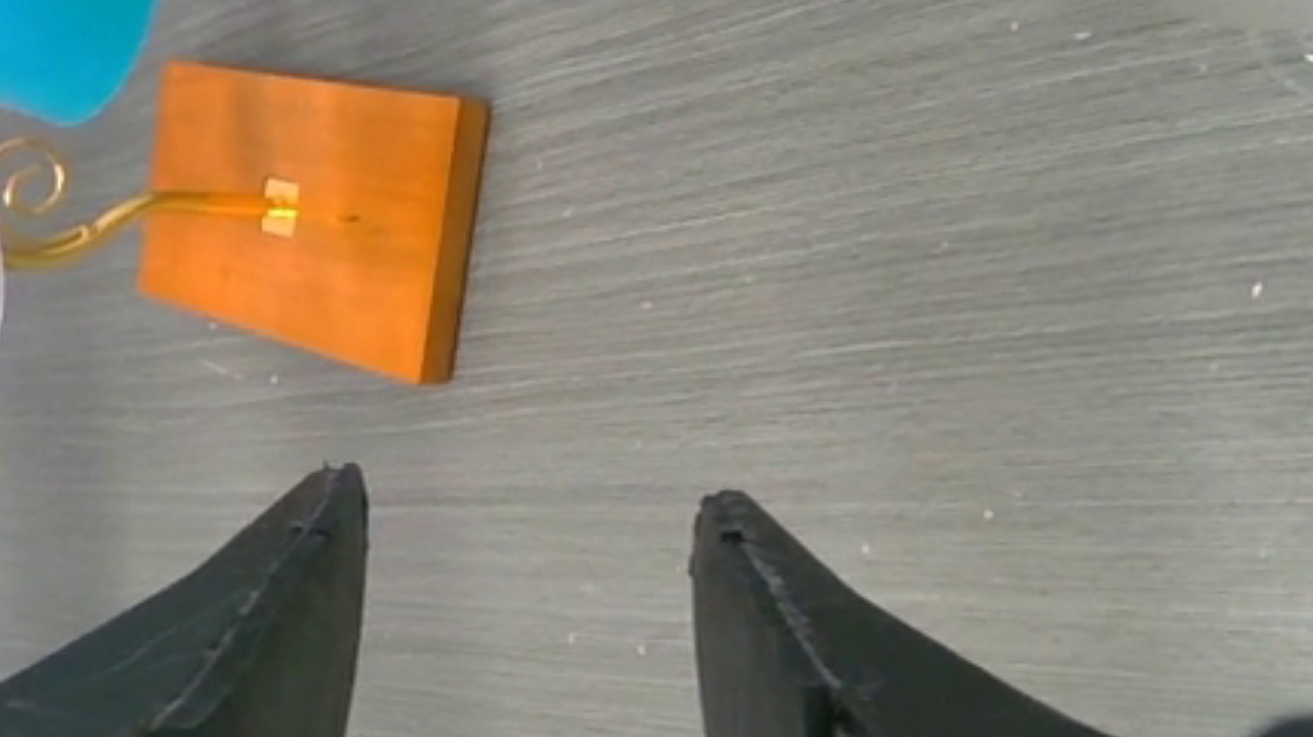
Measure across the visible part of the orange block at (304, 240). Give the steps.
Real size ~ 11.6 cm
Edges: (290, 341), (327, 84)
Apparent size = sqrt((327 - 290)**2 + (341 - 84)**2) = 260 px
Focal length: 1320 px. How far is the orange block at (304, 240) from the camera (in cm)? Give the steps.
Distance = focal length * real size / apparent size = 1320 * 11.6 / 260 = 58.9 cm
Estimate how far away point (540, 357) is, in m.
0.534
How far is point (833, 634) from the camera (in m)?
0.095
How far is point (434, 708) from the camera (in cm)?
57.5
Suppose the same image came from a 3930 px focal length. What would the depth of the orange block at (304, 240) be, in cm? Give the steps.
Distance = focal length * real size / apparent size = 3930 * 11.6 / 260 = 175.3 cm
